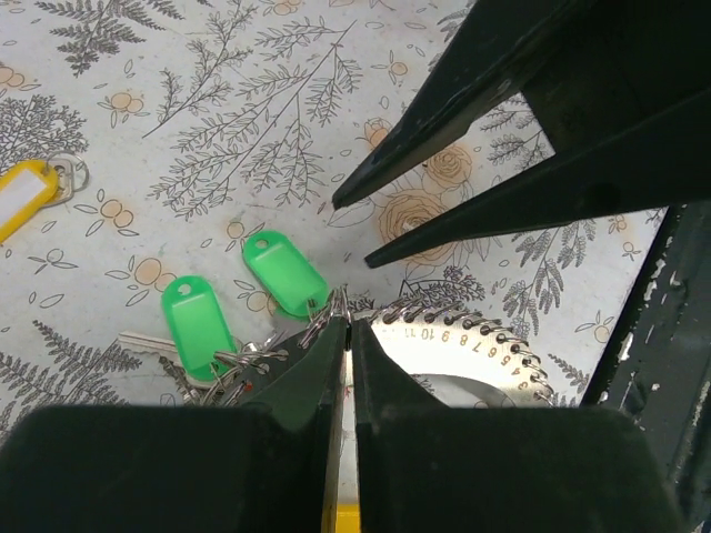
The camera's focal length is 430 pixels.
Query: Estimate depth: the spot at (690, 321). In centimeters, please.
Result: 21.4 centimeters
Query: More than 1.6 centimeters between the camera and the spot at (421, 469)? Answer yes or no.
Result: yes
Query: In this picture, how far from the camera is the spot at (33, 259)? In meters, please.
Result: 0.189 meters
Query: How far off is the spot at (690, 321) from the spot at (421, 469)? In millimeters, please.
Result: 244 millimeters
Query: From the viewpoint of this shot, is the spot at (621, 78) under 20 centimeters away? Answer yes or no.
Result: yes
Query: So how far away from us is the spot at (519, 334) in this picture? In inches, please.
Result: 8.0 inches
